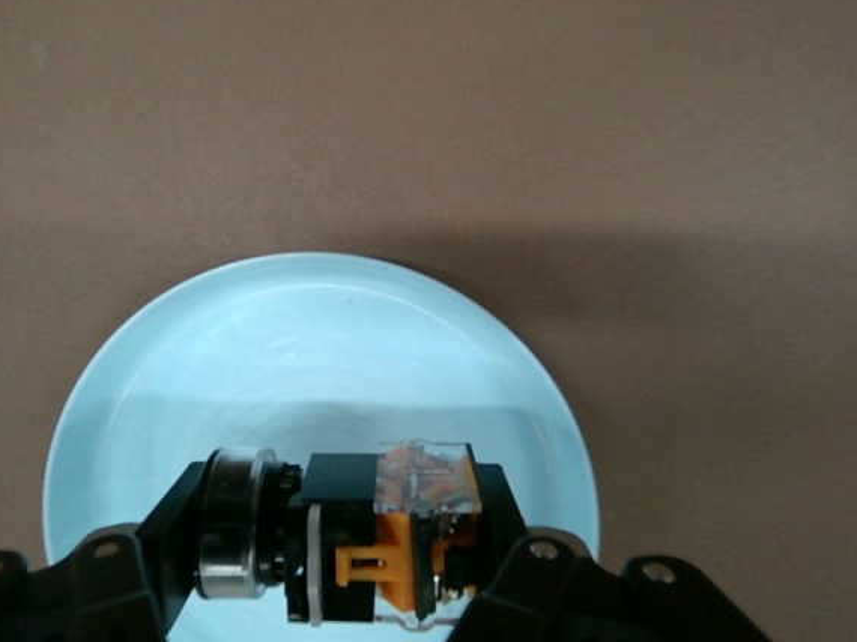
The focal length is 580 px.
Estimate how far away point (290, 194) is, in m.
0.202
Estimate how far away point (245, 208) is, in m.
0.203
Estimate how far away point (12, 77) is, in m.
0.203
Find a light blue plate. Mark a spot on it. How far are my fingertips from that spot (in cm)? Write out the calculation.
Where the fingertips would meet: at (344, 508), depth ≈ 16.4 cm
Light blue plate: at (301, 355), depth ≈ 20.3 cm
Ahead = object depth − fingertip depth = 20.3 − 16.4 = 3.9 cm
Right of the fingertips ≈ -1.7 cm
Down from the fingertips ≈ -3.9 cm
Total distance = √(ahead² + right² + down²) = √(3.9² + (-1.7)² + (-3.9)²) = 5.8 cm
